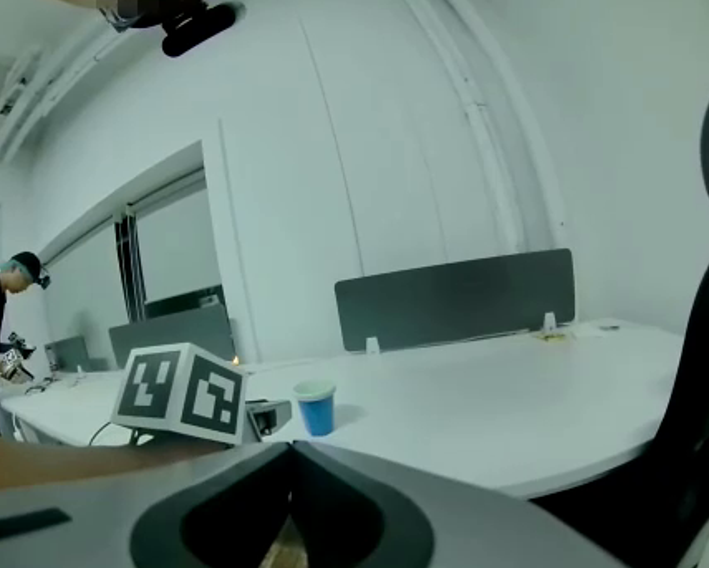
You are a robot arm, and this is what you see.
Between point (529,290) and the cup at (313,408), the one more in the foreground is the cup at (313,408).
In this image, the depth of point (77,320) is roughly 117.1 cm.
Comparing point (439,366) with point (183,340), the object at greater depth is point (183,340).
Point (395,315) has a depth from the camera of 79.7 cm.
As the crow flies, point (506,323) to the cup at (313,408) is 68.6 cm.
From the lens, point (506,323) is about 77.4 cm away.
